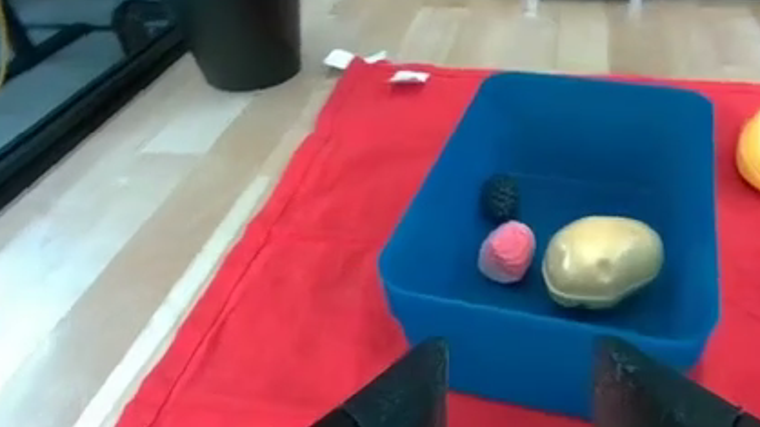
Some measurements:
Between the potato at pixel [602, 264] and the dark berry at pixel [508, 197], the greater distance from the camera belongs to the dark berry.
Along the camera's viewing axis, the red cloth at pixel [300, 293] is 30 cm out.
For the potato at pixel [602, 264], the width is 6 cm.
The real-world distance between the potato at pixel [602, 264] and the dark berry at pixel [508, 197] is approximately 8 cm.
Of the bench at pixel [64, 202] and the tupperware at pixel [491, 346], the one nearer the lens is the tupperware.
